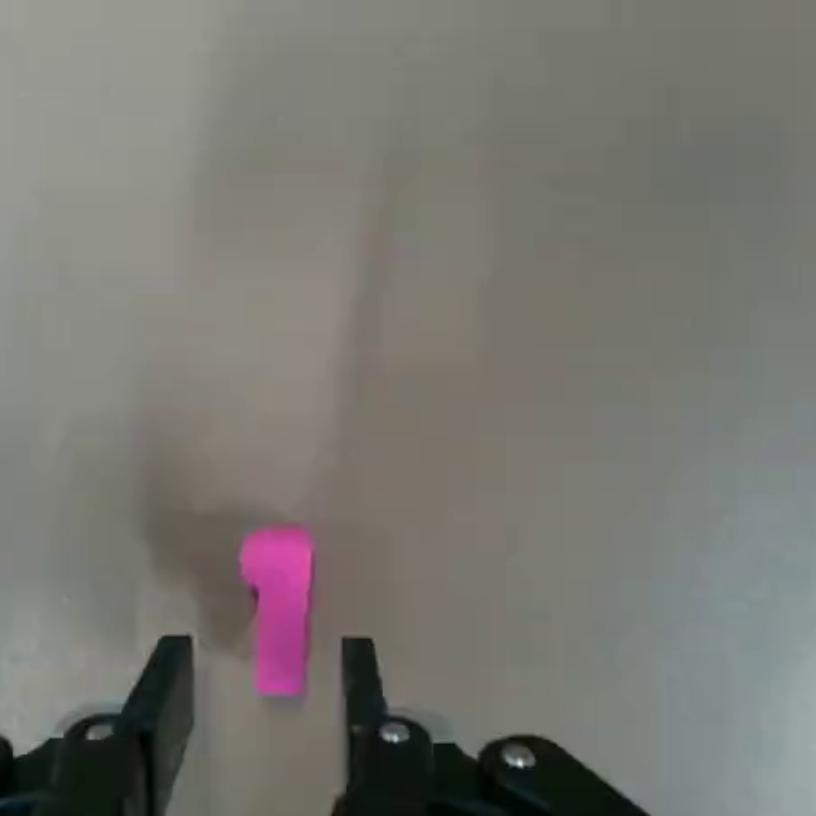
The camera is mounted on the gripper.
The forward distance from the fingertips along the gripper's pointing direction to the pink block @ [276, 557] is 0.007 meters.
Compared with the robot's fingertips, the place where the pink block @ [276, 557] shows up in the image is higher.
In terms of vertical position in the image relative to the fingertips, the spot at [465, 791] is further down.
